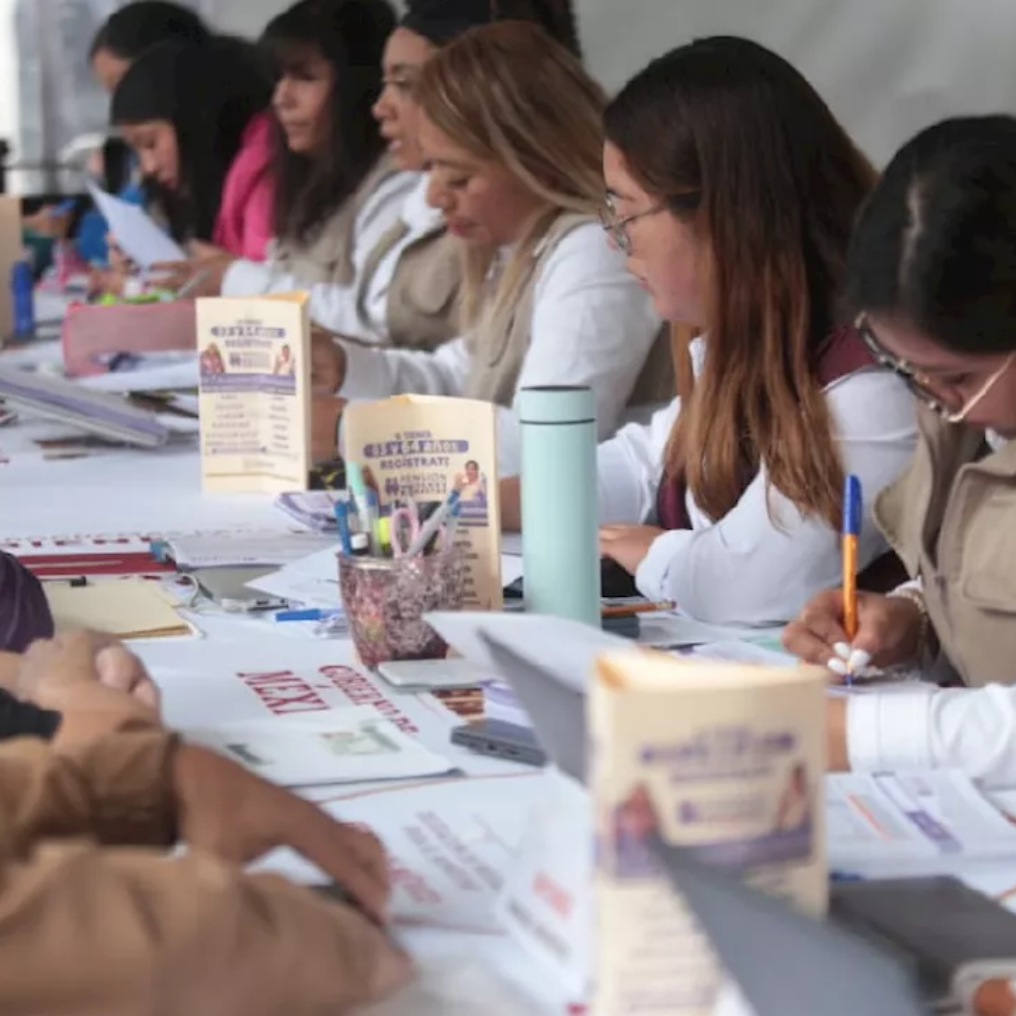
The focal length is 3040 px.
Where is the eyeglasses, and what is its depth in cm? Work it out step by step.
Location: (929, 381)
Opposite edges: (855, 329), (982, 398)
Apparent size = √((982 − 855)² + (398 − 329)²) = 145 px
True size ≈ 12.5 cm
Distance from the camera = focal length × true size / apparent size = 3040 × 12.5 / 145 = 262.1 cm
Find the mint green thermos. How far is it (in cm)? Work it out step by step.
Location: (559, 502)
Opposite edges: (555, 385), (564, 616)
Apparent size = √((564 − 555)² + (616 − 385)²) = 231 px
True size ≈ 20.4 cm
Distance from the camera = focal length × true size / apparent size = 3040 × 20.4 / 231 = 268.5 cm
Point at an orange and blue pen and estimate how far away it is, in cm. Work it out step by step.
Location: (850, 548)
Opposite edges: (850, 641), (852, 477)
Apparent size = √((852 − 850)² + (641 − 477)²) = 164 px
True size ≈ 14.5 cm
Distance from the camera = focal length × true size / apparent size = 3040 × 14.5 / 164 = 268.8 cm
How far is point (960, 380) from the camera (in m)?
2.59
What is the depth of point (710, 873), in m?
1.85
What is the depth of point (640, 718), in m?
1.85
